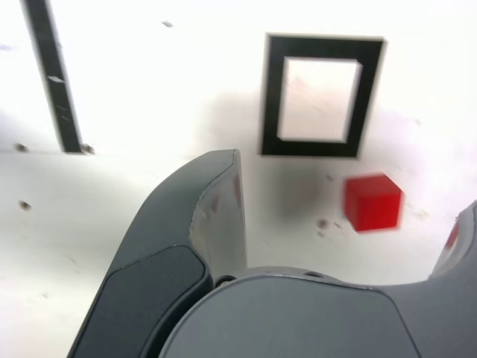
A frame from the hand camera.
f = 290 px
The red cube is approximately 5.6 cm in width.
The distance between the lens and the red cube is 25.7 cm.
